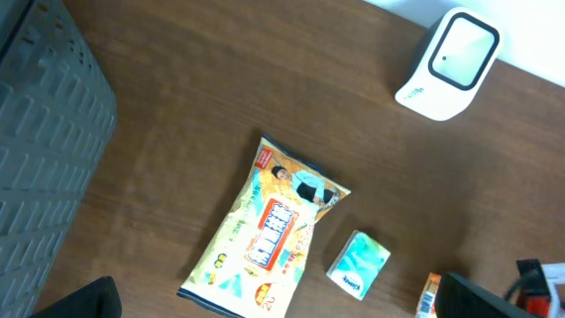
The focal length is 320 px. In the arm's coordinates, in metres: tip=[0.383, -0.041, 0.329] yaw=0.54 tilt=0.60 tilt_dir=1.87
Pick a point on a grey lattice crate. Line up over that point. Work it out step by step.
Grey lattice crate: at (40, 113)
Going straight down, the gripper lands at: (238, 236)
Offset right in the picture ≈ -0.151 m
Offset up in the picture ≈ 0.096 m
Picture right, in the arm's axes = (cos(yaw), sin(yaw)) = (cos(0.54), sin(0.54)) = (0.858, 0.514)
Picture up, in the arm's axes = (-sin(yaw), cos(yaw)) = (-0.514, 0.858)
Move = offset right × picture right + offset up × picture up = -0.151 × (0.858, 0.514) + 0.096 × (-0.514, 0.858) = (-0.179, 0.005) m
New position = tip + move = (0.383, -0.041) + (-0.179, 0.005) = (0.204, -0.036) m
Distance to move = √((-0.179)² + 0.005²) = 0.179 m
Already lined up (within 0.02 m)? 0.179 ≥ 0.02, so no
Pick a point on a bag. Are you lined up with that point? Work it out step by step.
Bag: at (241, 282)
Going straight down, the gripper lands at: (238, 236)
Offset right in the picture ≈ 0.005 m
Offset up in the picture ≈ -0.056 m
Picture right, in the arm's axes = (cos(yaw), sin(yaw)) = (cos(0.54), sin(0.54)) = (0.858, 0.514)
Picture up, in the arm's axes = (-sin(yaw), cos(yaw)) = (-0.514, 0.858)
Move = offset right × picture right + offset up × picture up = 0.005 × (0.858, 0.514) + (-0.056) × (-0.514, 0.858) = (0.033, -0.045) m
New position = tip + move = (0.383, -0.041) + (0.033, -0.045) = (0.416, -0.086) m
Distance to move = √(0.033² + (-0.045)²) = 0.056 m
Lined up (within 0.02 m)? 0.056 ≥ 0.02, so no
